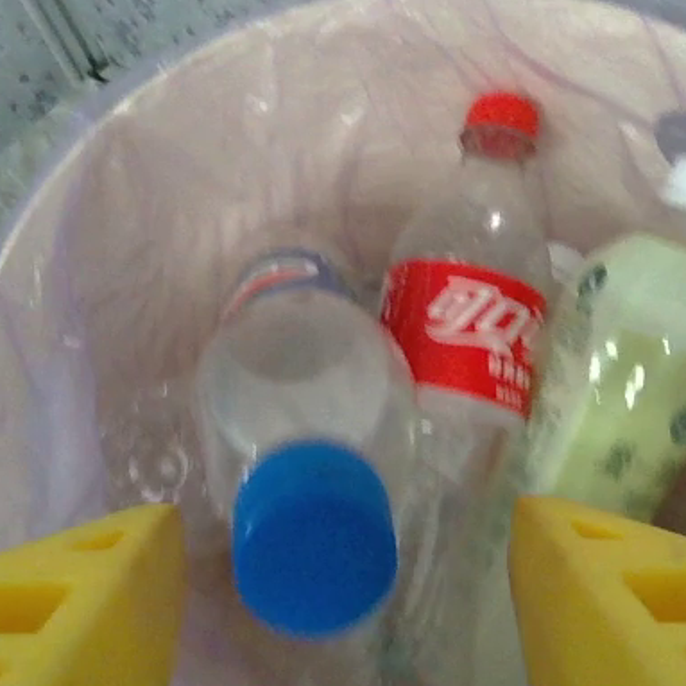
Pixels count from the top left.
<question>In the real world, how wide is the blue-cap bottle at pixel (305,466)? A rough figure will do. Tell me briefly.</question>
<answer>3 centimetres</answer>
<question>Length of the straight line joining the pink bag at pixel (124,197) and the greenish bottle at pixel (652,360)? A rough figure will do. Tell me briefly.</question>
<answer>I'd say 19 centimetres.</answer>
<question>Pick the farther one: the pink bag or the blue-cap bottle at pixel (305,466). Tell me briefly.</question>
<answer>The pink bag lies farther out.</answer>
